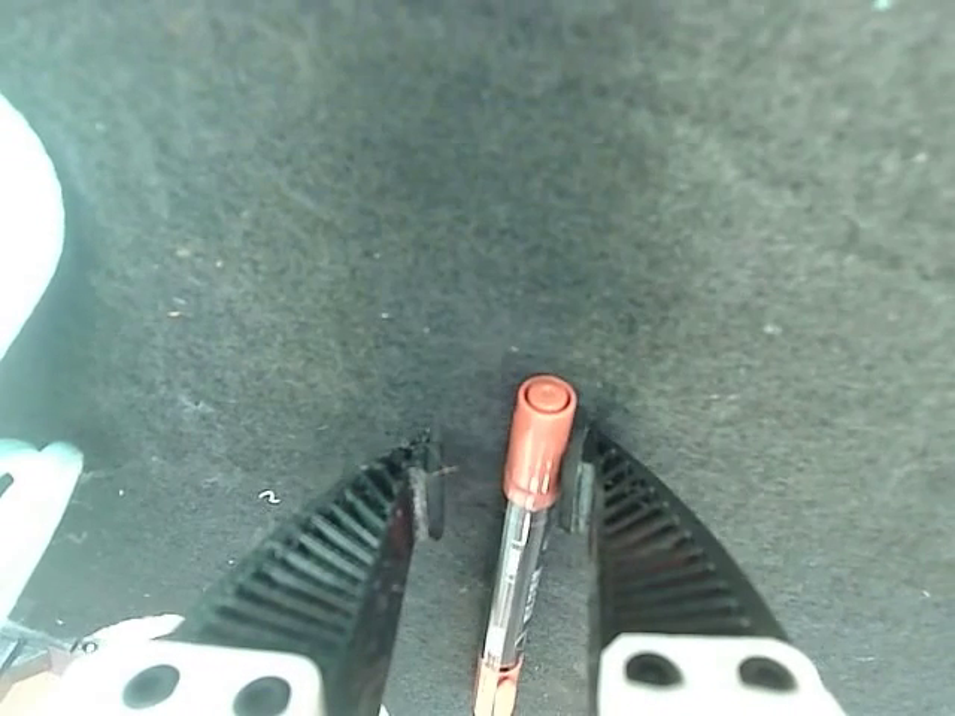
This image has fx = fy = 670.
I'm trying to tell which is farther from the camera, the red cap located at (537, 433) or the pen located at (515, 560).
pen
